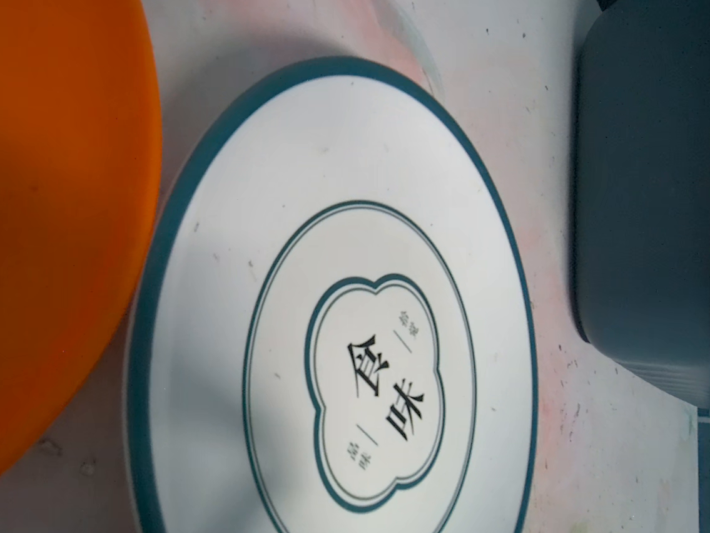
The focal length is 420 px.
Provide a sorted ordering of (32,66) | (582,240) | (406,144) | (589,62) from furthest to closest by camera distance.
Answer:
(589,62), (582,240), (406,144), (32,66)

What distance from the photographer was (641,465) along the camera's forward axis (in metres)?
0.388

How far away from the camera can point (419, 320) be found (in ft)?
0.544

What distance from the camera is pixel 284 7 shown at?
0.468ft

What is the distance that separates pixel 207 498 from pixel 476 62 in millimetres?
224

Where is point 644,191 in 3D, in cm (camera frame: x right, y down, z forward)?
(14.8, -3.3, 28.0)

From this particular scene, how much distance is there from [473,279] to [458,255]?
0.50 inches

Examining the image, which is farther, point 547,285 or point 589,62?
point 589,62

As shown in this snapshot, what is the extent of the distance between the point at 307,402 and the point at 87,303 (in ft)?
0.223

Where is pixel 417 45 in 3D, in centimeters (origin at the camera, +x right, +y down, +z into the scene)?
(2.1, -8.3, 20.1)

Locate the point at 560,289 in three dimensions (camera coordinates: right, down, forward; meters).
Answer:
(0.117, 0.017, 0.290)

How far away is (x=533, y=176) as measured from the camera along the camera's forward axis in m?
0.277

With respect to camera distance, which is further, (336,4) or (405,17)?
(405,17)

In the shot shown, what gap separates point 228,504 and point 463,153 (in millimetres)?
142

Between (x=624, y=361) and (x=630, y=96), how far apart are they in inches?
5.69

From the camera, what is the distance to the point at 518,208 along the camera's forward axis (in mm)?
258

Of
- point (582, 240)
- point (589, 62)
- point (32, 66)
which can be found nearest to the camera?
point (32, 66)

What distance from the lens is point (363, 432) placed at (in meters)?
0.134

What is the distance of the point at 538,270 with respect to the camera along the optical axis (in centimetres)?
26.9

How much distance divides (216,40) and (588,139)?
0.858 ft

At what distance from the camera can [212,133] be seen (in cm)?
9.3

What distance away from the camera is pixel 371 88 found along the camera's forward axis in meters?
0.140
